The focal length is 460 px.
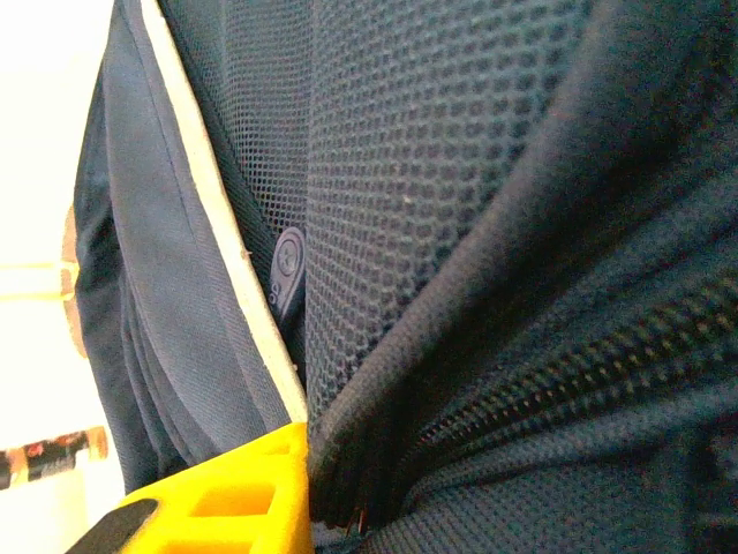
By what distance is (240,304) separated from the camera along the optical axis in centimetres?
11.1

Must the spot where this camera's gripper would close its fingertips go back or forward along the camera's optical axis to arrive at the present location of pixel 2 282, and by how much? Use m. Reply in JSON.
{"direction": "forward", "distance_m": 0.307}

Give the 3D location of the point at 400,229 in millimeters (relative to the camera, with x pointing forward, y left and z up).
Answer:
(62, -4, 7)

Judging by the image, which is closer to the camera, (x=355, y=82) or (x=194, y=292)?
(x=355, y=82)

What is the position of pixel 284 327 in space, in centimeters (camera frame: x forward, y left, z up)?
(10.3, 1.9, -1.1)

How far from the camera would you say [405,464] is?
0.238ft

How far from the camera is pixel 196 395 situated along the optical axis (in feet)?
0.448

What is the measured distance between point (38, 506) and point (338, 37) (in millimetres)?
693

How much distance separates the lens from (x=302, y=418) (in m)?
0.095

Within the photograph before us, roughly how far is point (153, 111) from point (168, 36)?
0.025 m

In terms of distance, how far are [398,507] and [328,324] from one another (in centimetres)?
3.3

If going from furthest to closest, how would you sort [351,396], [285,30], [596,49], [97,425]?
1. [97,425]
2. [285,30]
3. [351,396]
4. [596,49]

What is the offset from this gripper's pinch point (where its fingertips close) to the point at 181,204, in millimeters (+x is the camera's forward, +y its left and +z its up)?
(49, 59, 60)

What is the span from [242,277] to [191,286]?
3.5 centimetres

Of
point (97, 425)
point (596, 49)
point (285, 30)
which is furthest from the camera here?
point (97, 425)

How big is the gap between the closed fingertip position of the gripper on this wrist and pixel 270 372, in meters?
0.029

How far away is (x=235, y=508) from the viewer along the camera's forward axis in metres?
0.072

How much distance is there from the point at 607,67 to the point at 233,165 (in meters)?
0.101

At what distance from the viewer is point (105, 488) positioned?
0.463 metres

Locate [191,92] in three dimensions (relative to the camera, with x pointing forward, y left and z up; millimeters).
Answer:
(140, 55, 58)

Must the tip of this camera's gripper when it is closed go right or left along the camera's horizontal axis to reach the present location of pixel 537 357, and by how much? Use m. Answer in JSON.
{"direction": "right", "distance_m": 0.021}

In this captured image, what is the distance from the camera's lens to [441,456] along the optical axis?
2.68 inches

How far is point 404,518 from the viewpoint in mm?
66

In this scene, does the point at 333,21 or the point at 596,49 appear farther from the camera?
the point at 333,21

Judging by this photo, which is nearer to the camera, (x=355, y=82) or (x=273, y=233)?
(x=355, y=82)

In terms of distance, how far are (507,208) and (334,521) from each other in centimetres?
5.7

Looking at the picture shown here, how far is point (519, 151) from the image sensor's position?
5.3 centimetres
